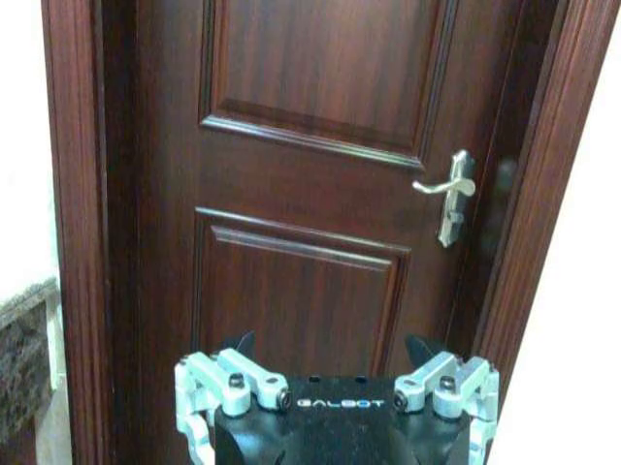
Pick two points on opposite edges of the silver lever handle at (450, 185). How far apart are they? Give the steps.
Actual size ≈ 11.6 cm
Edge pixels: (412, 184), (474, 187)
Apparent size = √((474 - 412)² + (187 - 184)²) = 62 px
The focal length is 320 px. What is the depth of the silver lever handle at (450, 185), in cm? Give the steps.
Distance = focal length · actual size / apparent size = 320 · 11.6 / 62 = 59.9 cm
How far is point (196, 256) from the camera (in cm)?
66.7
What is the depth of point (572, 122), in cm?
49.1
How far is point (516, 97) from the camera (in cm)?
55.5
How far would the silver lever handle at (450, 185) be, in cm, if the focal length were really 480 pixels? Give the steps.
Distance = focal length · actual size / apparent size = 480 · 11.6 / 62 = 89.8 cm
